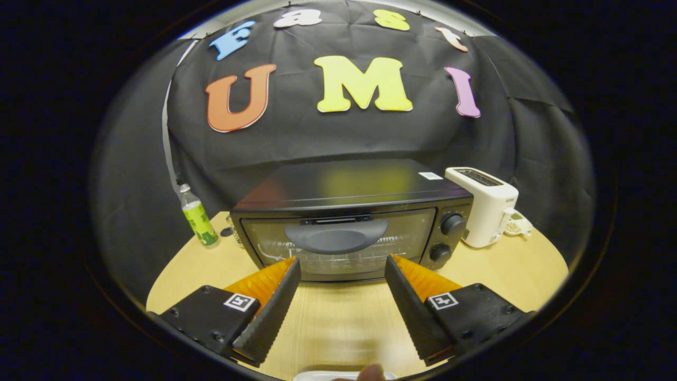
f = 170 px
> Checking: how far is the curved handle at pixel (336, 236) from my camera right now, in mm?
Estimated at 173 mm.
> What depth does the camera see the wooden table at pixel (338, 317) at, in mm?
Around 210 mm.
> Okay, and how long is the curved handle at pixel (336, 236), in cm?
Around 9.6 cm long.
